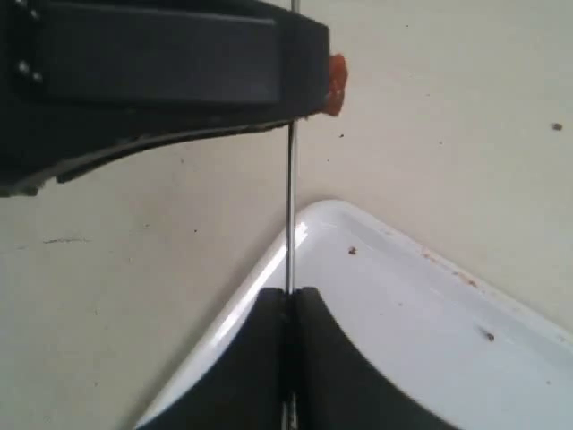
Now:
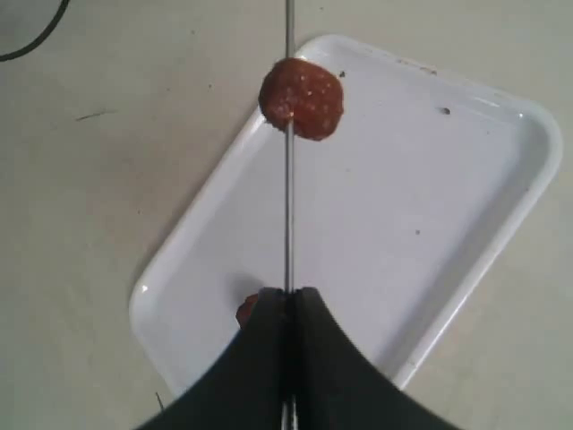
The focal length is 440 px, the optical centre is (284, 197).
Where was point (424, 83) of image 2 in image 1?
[459, 293]
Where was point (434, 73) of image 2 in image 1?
[473, 283]
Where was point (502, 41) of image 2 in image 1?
[558, 252]
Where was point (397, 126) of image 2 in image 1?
[424, 344]
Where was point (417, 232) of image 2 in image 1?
out of view
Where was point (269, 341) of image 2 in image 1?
on the gripper
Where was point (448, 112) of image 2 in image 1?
[491, 338]
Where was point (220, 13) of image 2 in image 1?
[215, 146]
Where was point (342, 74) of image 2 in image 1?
[352, 251]
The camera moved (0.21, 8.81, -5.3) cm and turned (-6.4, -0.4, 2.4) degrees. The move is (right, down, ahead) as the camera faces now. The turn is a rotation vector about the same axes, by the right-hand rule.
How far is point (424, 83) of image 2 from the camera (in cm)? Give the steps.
In image 1: (459, 293)
Lens distortion: small
Corrected for the turn = (459, 293) rotated by (6.4, 0.4, -2.4) degrees = (462, 235)
Parallax in y = 235 - 83 = 152 px
Pixels from centre = 235 - 197 = 38 px
Depth = (focal length · move down - pixels from centre · move ahead) / parallax = (440 · 8.81 - 38 · (-5.3)) / 152 = (3876.4 - (-201.4)) / 152 = 4077.8 / 152 = 26.8 cm
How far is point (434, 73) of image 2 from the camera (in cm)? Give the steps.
In image 1: (473, 283)
Lens distortion: small
Corrected for the turn = (473, 283) rotated by (6.4, 0.4, -2.4) degrees = (476, 225)
Parallax in y = 225 - 73 = 152 px
Pixels from centre = 225 - 197 = 28 px
Depth = (focal length · move down - pixels from centre · move ahead) / parallax = (440 · 8.81 - 28 · (-5.3)) / 152 = (3876.4 - (-148.4)) / 152 = 4024.8 / 152 = 26.5 cm
